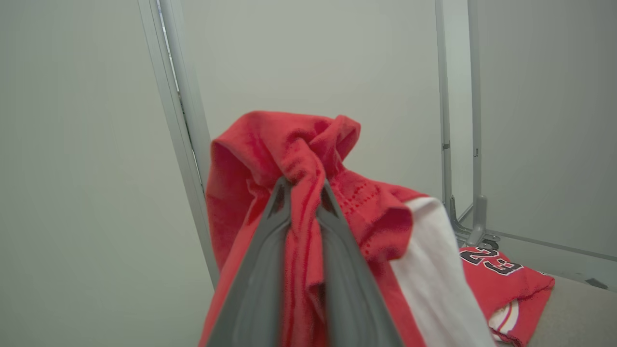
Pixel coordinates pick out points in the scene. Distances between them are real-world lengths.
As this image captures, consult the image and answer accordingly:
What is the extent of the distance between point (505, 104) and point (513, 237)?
0.471 metres

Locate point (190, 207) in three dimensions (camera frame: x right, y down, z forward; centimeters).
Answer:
(-23.3, 7.8, 46.4)

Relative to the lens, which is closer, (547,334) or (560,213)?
(547,334)

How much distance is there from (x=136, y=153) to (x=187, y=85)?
0.533 ft

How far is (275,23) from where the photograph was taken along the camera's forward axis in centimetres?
54.4

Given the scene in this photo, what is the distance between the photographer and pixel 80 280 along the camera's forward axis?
0.368 m

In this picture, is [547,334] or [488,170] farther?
[488,170]

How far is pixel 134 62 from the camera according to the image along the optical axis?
1.320 ft

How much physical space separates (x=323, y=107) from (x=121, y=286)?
1.908 ft

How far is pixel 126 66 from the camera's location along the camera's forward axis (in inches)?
15.60

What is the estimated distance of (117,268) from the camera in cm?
39.9

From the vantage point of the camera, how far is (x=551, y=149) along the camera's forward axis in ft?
2.240

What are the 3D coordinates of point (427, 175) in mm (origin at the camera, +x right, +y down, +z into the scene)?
(492, 32, 970)

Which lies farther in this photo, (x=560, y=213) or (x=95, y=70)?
(x=560, y=213)

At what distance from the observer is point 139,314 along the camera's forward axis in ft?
1.388

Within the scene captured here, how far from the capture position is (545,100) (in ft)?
2.170

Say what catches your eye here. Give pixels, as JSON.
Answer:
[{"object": "red cloth", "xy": [298, 159]}]

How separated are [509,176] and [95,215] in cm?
110.7
